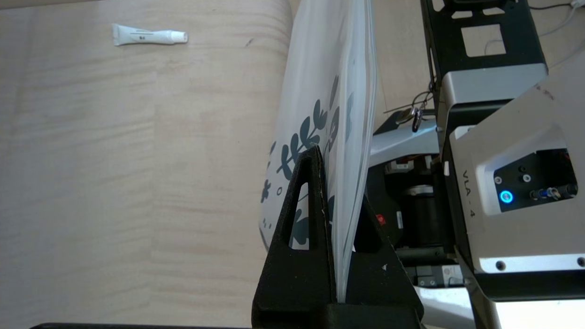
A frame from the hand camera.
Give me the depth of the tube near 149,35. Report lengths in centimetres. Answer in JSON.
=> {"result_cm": 28.3}
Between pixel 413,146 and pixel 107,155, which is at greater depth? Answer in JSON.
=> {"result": "pixel 413,146"}
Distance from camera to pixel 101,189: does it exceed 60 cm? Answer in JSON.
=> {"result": false}
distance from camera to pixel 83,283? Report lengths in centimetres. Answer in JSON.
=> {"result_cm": 23.1}
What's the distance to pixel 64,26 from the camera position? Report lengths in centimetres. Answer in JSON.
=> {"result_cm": 29.4}
